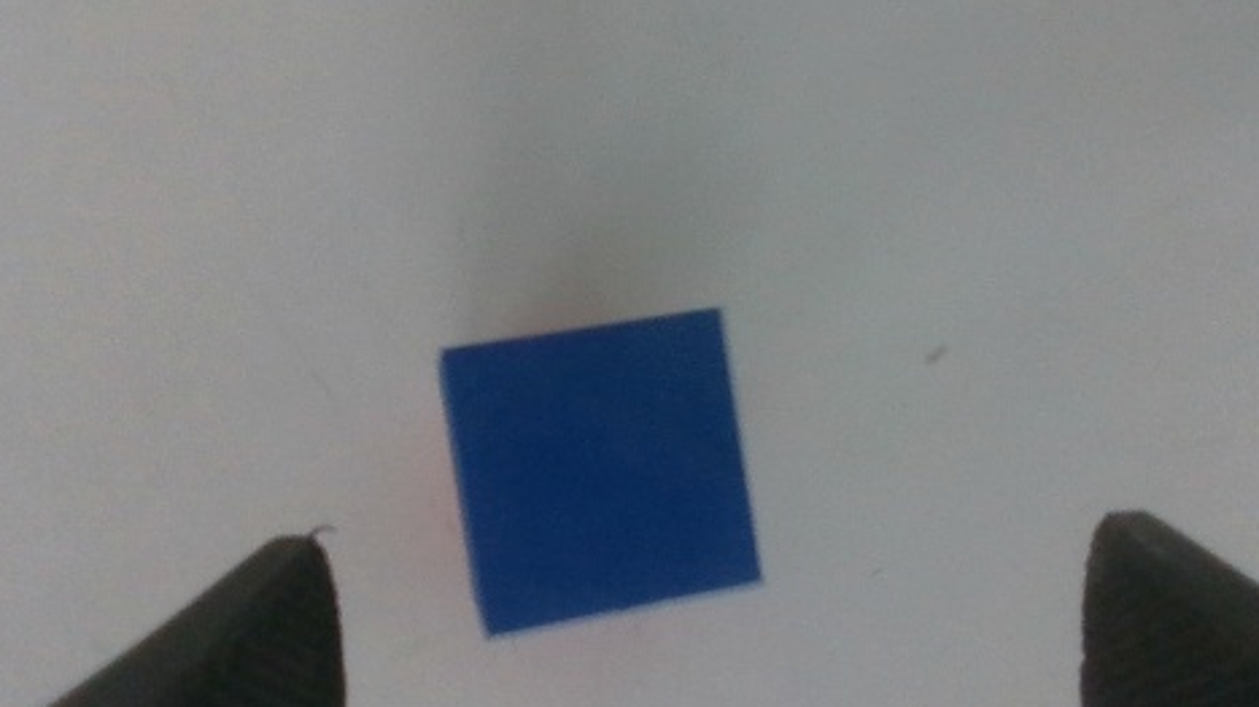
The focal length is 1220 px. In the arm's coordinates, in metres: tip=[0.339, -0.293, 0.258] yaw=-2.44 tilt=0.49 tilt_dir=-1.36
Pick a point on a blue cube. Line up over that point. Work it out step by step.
Blue cube: pixel (605, 468)
Where the gripper would land: (568, 519)
Offset right in the image ≈ 0.007 m
Offset up in the image ≈ 0.008 m
Image right, in the arm's axes = (cos(yaw), sin(yaw)) = (cos(-2.44), sin(-2.44)) = (-0.764, -0.645)
Image up, in the arm's axes = (-sin(yaw), cos(yaw)) = (0.645, -0.764)
Move = offset right * image right + offset up * image up = 0.007 * (-0.764, -0.645) + 0.008 * (0.645, -0.764) = (0.000, -0.011) m
Goal = tip + move = (0.339, -0.293) + (0.000, -0.011) = (0.339, -0.304) m
Length of the move = sqrt(0.000^2 + (-0.011)^2) = 0.011 m
Already lined up (within 0.02 m)? 0.011 < 0.02, so yes
